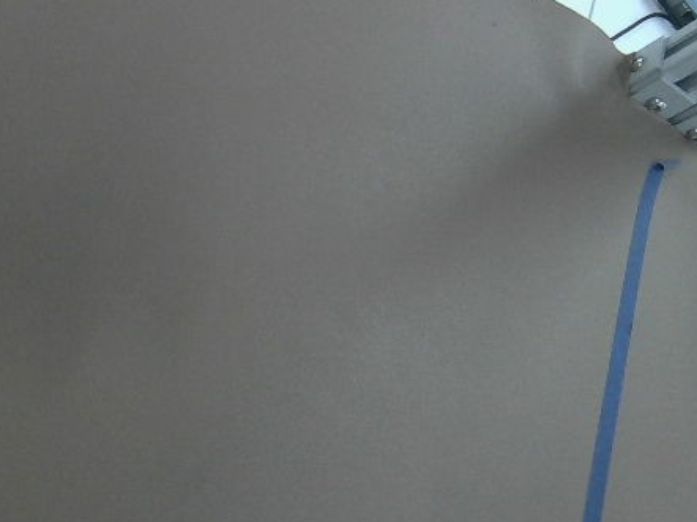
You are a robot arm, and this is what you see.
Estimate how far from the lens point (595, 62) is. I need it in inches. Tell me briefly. Somewhere near 16.5 inches.
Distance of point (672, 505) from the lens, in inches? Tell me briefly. About 14.1 inches from the camera.
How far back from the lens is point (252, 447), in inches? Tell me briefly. Roughly 10.6 inches.
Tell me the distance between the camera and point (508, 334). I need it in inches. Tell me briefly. 13.4 inches, roughly.
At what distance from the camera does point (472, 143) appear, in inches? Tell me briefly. Close to 14.3 inches.
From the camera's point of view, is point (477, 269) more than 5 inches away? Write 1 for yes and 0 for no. 1
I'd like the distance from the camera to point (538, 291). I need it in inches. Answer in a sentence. The camera is 14.0 inches from point (538, 291).
